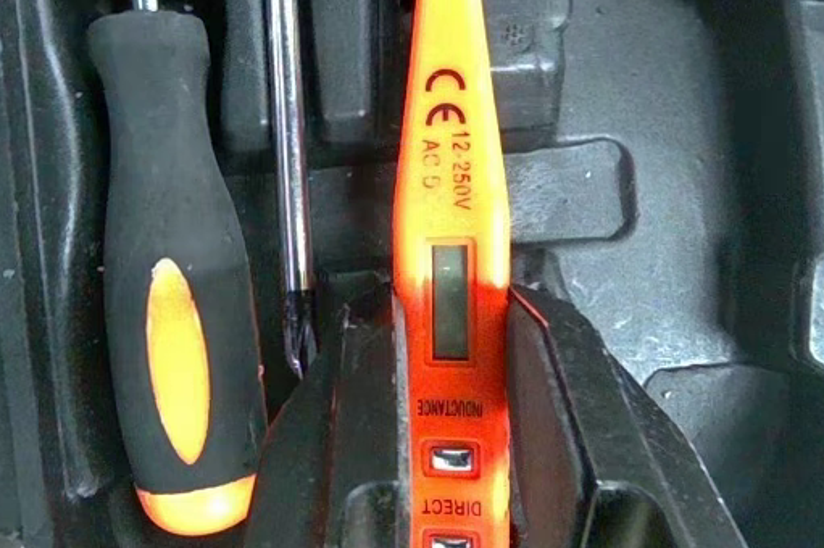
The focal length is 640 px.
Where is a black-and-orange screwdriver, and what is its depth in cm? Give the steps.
Position in the image: (183, 369)
Edge pixels: (109, 215), (231, 201)
Span in the image = √((231 - 109)² + (215 - 201)²) = 123 px
Physical span ≈ 1.8 cm
Depth = focal length × physical span / span in the image = 640 × 1.8 / 123 = 9.4 cm
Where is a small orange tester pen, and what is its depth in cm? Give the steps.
Position in the image: (439, 287)
Edge pixels: (394, 237), (508, 237)
Span in the image = 508 - 394 = 114 px
Physical span ≈ 1.7 cm
Depth = focal length × physical span / span in the image = 640 × 1.7 / 114 = 9.5 cm
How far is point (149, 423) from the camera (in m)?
0.10
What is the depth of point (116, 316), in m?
0.10
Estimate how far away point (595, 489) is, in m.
0.06
